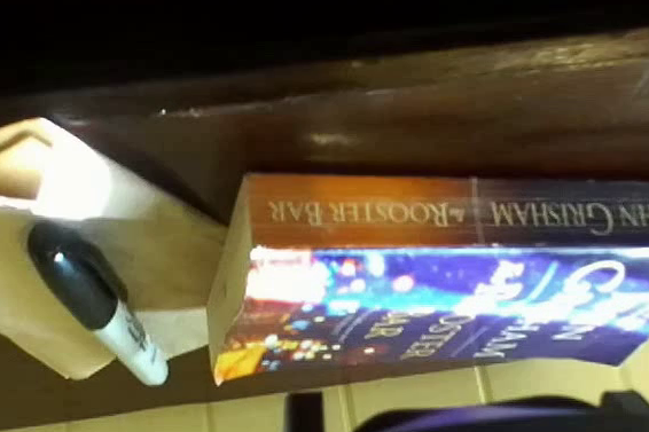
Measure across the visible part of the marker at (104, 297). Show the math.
True size ~ 2.0 cm
Edge pixels: (76, 320), (121, 285)
Size in the image = sqrt((121 - 76)**2 + (320 - 285)**2) = 57 px
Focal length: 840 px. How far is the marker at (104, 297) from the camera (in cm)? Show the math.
Depth = focal length * true size / size in the image = 840 * 2.0 / 57 = 29.5 cm
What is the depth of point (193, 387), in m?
0.46
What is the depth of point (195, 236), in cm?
28.8
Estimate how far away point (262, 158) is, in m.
0.26
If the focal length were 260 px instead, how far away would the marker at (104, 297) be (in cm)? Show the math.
Depth = focal length * true size / size in the image = 260 * 2.0 / 57 = 9.1 cm
